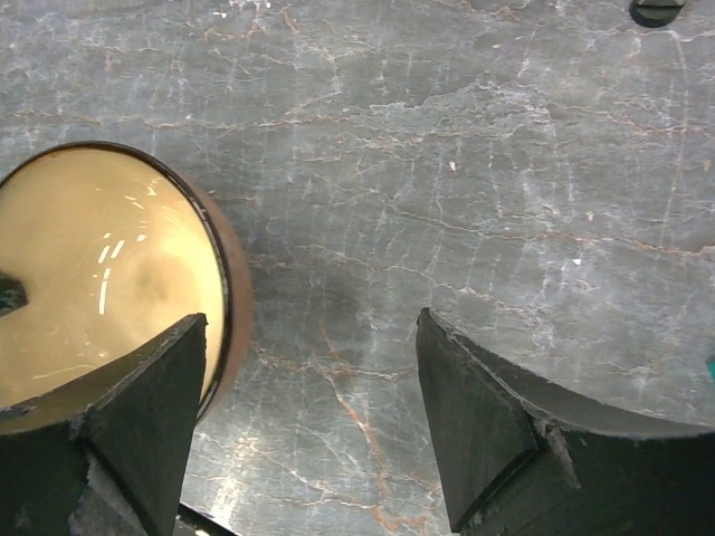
1. So how far away from us is the point at <275, 292> in this picture? No need to be exact.
11 inches.
2. When you look at this photo, can you tell me which of the two, the point at <555, 141> or the point at <239, 326>, is positioned farther away from the camera that took it?
The point at <555, 141>.
3. The point at <59, 338> and the point at <581, 146>: which is further from the camera?
The point at <581, 146>.
4. Distance from camera to the point at <106, 305>: does it exceed 14 inches?
No.
5. Tell me the distance from the camera to the point at <316, 288>. No need to be exact.
10 inches.
